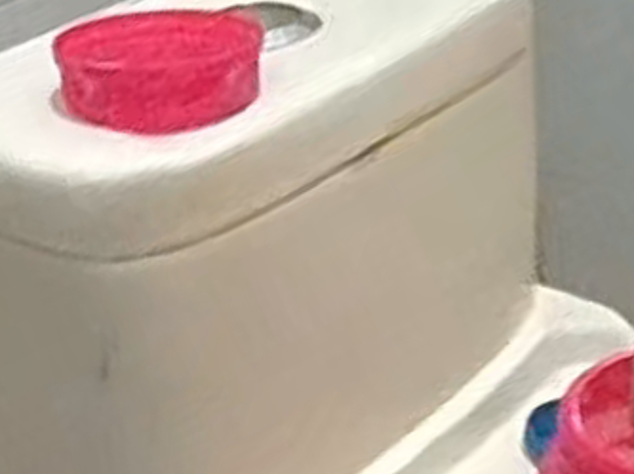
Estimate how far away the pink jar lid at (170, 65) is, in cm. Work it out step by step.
Opposite edges: (56, 72), (260, 72)
True size ≈ 9.3 cm
Apparent size = 260 − 56 = 204 px
Focal length ≈ 1290 px
Distance = focal length × true size ÷ apparent size = 1290 × 9.3 ÷ 204 = 58.8 cm
